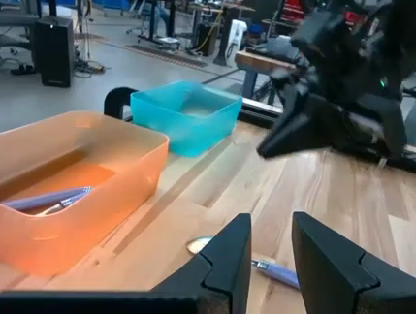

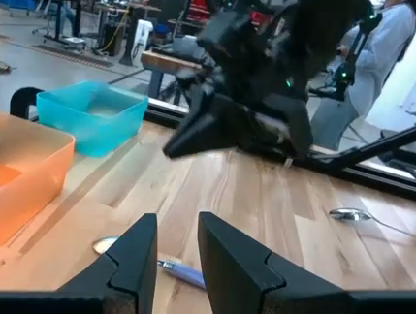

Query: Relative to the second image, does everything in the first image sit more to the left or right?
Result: Right.
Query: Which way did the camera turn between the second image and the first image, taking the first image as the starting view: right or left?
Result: Right.
